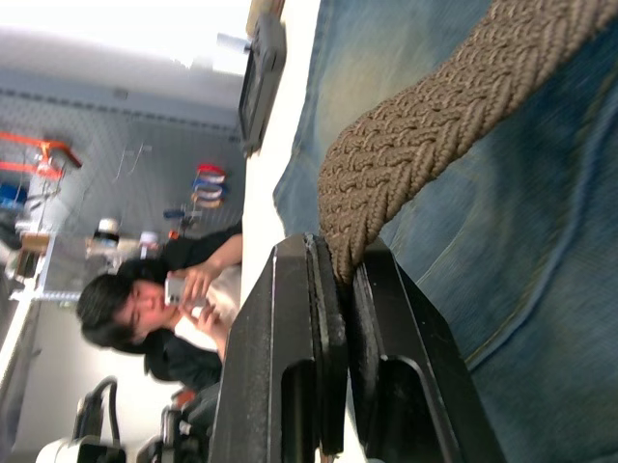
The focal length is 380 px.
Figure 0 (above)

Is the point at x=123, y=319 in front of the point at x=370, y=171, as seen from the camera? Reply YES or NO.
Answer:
NO
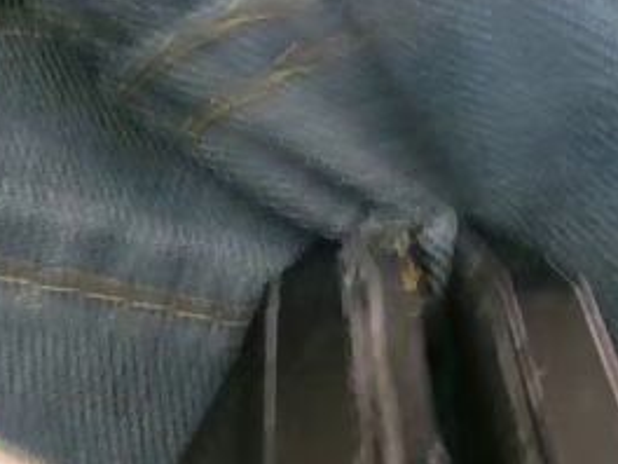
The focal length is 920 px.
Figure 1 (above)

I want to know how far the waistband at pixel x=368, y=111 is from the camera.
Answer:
approx. 8.8 cm
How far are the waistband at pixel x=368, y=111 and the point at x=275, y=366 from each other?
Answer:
approx. 2.9 cm
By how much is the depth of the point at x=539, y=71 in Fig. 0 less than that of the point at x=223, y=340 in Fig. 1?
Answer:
2.2 cm
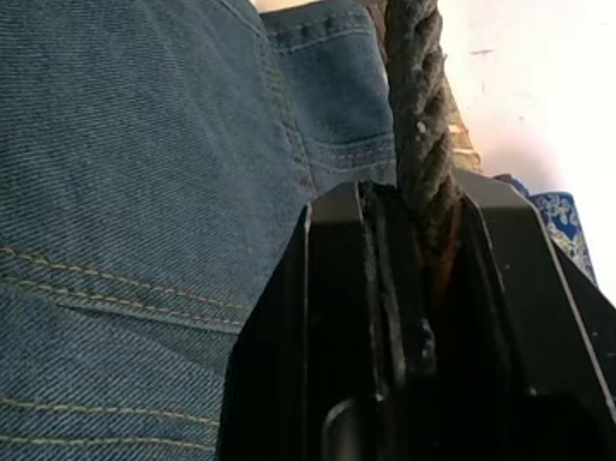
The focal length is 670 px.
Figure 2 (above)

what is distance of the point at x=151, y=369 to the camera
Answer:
approx. 15.6 cm
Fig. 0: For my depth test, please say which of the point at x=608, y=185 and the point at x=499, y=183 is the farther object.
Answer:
the point at x=499, y=183
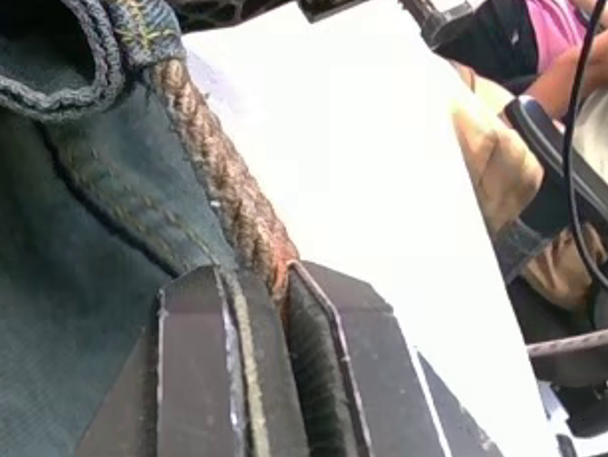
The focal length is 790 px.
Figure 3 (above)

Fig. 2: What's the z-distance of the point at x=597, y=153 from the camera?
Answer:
approx. 61.3 cm
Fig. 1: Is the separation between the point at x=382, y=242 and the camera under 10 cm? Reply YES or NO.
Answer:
YES
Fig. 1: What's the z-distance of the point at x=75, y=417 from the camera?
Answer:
approx. 8.8 cm
